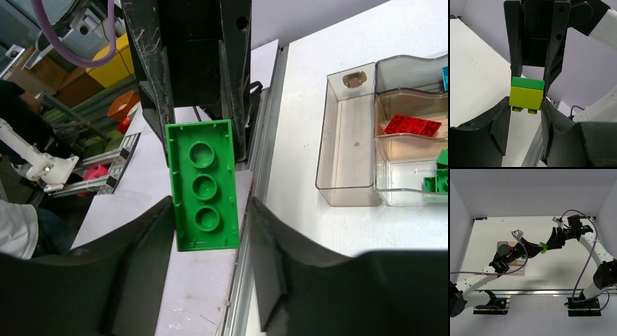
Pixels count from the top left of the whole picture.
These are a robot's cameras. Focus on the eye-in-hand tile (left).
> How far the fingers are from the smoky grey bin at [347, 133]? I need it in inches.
16.0in
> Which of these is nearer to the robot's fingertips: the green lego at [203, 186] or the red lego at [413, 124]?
The green lego
